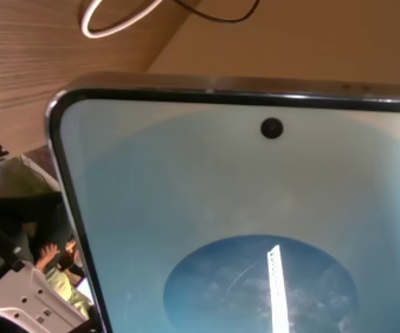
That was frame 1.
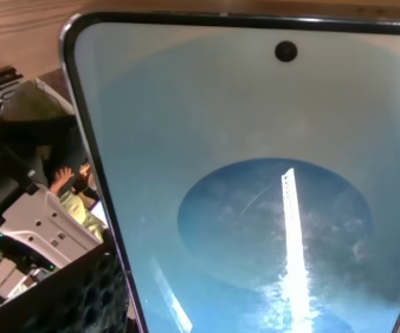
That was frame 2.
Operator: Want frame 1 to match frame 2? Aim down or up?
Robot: down
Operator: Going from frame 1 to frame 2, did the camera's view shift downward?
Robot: yes
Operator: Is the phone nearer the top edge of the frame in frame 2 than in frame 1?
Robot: yes
